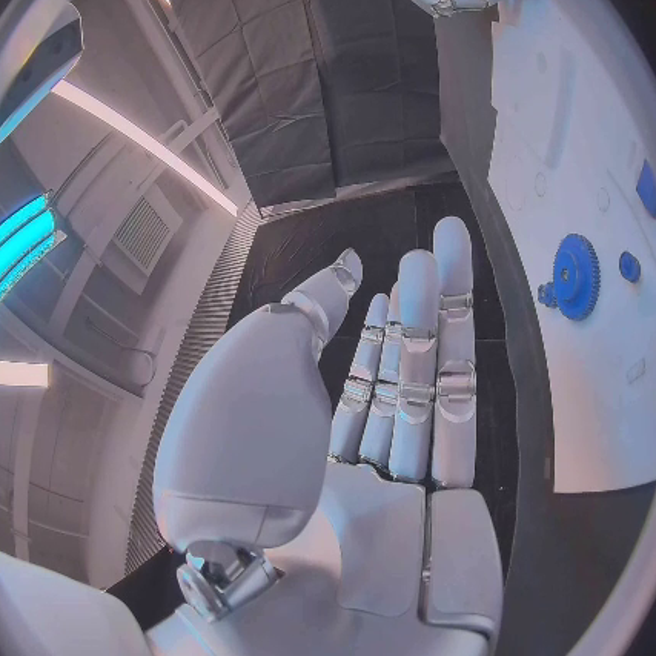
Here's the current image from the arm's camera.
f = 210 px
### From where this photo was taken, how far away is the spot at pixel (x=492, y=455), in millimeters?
472 millimeters

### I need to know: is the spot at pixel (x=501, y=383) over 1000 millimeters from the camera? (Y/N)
N

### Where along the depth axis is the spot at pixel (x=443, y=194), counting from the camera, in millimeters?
928 millimeters

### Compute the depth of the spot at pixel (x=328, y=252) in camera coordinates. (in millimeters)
1013 millimeters

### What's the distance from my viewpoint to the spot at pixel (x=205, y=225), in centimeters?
184.2 centimeters

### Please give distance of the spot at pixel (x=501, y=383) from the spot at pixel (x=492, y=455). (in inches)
7.6 inches

